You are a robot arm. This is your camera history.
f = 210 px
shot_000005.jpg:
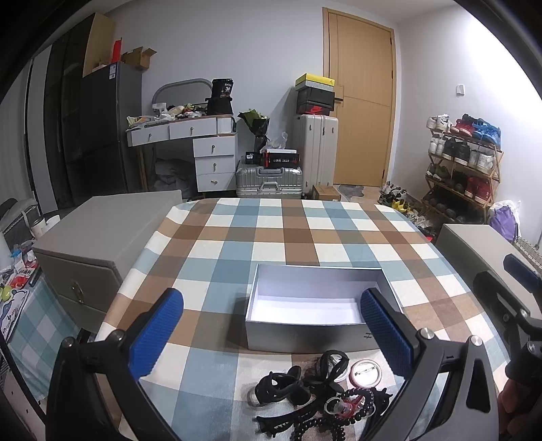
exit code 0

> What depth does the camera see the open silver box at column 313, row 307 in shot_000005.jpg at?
The camera sees the open silver box at column 313, row 307 in shot_000005.jpg at a depth of 28.9 centimetres.
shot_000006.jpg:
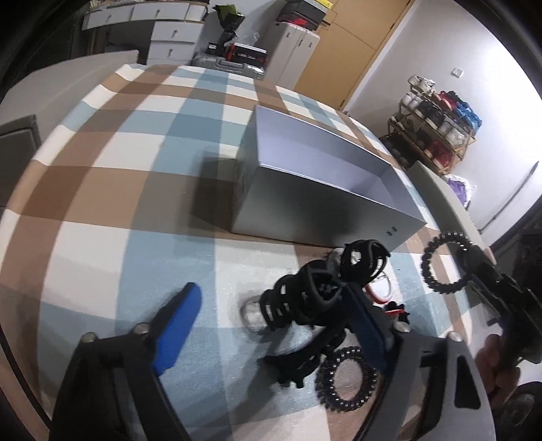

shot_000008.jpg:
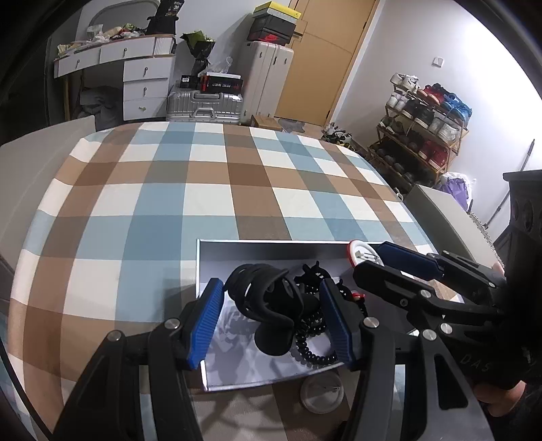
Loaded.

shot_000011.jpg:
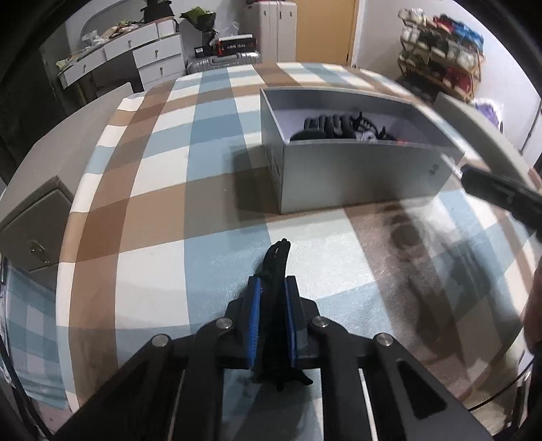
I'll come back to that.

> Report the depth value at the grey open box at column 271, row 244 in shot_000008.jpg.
The camera is separated from the grey open box at column 271, row 244 in shot_000008.jpg by 15.5 centimetres.
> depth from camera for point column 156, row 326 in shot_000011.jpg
The estimated depth of point column 156, row 326 in shot_000011.jpg from the camera is 11.3 centimetres.
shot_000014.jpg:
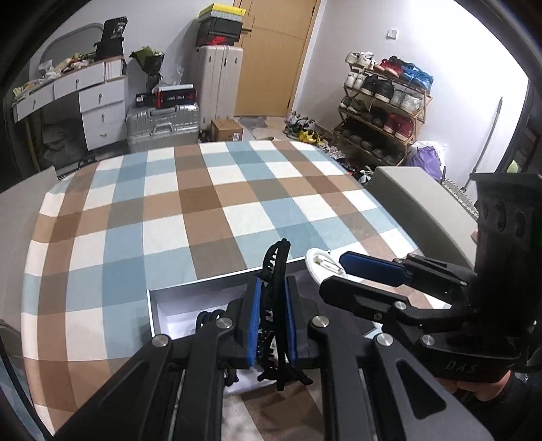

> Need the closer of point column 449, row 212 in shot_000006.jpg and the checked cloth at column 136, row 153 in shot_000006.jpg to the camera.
In the depth comparison of point column 449, row 212 in shot_000006.jpg and the checked cloth at column 136, row 153 in shot_000006.jpg, the closer one is the checked cloth at column 136, row 153 in shot_000006.jpg.
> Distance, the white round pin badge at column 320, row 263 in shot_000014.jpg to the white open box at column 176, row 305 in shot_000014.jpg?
The vector from the white round pin badge at column 320, row 263 in shot_000014.jpg to the white open box at column 176, row 305 in shot_000014.jpg has a length of 14.0 centimetres.
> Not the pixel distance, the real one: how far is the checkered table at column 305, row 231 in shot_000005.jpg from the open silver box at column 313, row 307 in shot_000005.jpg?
distance from the checkered table at column 305, row 231 in shot_000005.jpg to the open silver box at column 313, row 307 in shot_000005.jpg is roughly 22.8 centimetres
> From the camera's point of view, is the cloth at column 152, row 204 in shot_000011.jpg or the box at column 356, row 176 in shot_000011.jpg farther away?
When the box at column 356, row 176 in shot_000011.jpg and the cloth at column 152, row 204 in shot_000011.jpg are compared by camera distance, the farther is the cloth.
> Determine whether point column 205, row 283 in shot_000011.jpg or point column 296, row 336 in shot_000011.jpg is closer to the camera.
Checking point column 205, row 283 in shot_000011.jpg against point column 296, row 336 in shot_000011.jpg, the one with less depth is point column 296, row 336 in shot_000011.jpg.
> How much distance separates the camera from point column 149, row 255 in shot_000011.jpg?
The picture puts point column 149, row 255 in shot_000011.jpg at a depth of 14.0 centimetres.
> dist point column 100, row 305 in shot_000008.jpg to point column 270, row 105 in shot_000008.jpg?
Measured point to point, point column 100, row 305 in shot_000008.jpg and point column 270, row 105 in shot_000008.jpg are 161.6 centimetres apart.
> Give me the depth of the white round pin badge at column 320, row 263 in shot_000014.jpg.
Along the camera's viewing axis, the white round pin badge at column 320, row 263 in shot_000014.jpg is 14.1 centimetres out.
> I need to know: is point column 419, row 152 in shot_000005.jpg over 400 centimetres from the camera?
No
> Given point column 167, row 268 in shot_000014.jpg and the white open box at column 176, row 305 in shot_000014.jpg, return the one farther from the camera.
Seen from the camera, of point column 167, row 268 in shot_000014.jpg and the white open box at column 176, row 305 in shot_000014.jpg the further one is point column 167, row 268 in shot_000014.jpg.
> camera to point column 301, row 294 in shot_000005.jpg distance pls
Point column 301, row 294 in shot_000005.jpg appears at a camera distance of 30.0 centimetres.
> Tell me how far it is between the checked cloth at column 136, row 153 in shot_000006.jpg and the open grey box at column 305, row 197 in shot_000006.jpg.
The actual distance between the checked cloth at column 136, row 153 in shot_000006.jpg and the open grey box at column 305, row 197 in shot_000006.jpg is close to 16.6 centimetres.
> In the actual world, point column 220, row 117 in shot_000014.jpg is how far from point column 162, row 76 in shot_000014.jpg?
distance from point column 220, row 117 in shot_000014.jpg to point column 162, row 76 in shot_000014.jpg is roughly 72.9 centimetres
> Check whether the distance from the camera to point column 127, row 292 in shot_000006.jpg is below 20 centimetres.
Yes
